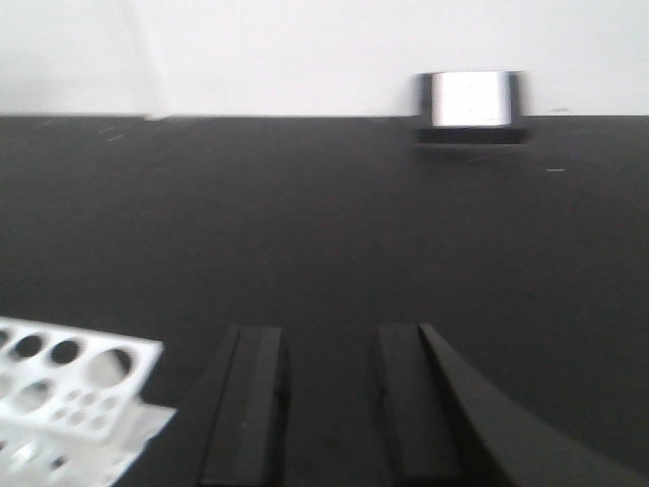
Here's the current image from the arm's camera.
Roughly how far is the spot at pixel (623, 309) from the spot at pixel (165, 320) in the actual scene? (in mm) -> roughly 413 millimetres
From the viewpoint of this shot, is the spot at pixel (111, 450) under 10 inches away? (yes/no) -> no
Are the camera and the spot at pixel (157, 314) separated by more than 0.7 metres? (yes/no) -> no
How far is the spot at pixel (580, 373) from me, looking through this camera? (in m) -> It's roughly 0.392 metres from the lens.
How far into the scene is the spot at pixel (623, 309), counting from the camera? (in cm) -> The spot at pixel (623, 309) sits about 43.9 centimetres away.
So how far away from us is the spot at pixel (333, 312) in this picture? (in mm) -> Roughly 465 millimetres from the viewpoint.
